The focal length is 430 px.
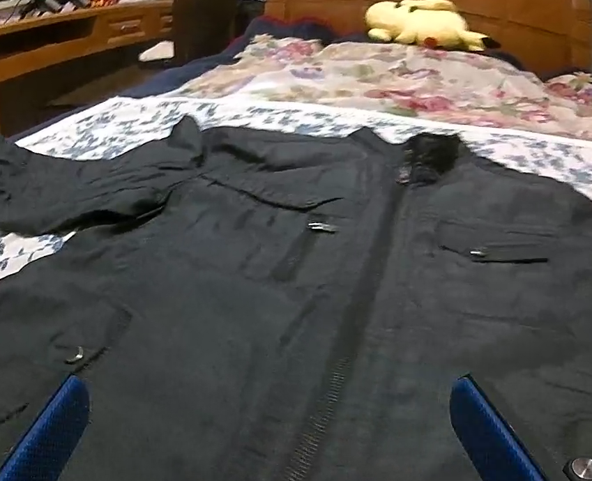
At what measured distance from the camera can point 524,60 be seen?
1.485 metres

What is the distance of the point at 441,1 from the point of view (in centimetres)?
146.7

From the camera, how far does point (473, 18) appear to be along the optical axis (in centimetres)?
149.5

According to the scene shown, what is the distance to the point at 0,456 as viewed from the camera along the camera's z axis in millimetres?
59

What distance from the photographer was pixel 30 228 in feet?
1.127

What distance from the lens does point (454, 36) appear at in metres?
1.421

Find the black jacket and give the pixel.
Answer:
[342,336]

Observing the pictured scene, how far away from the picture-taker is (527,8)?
1.411m

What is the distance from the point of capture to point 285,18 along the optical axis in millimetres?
1743
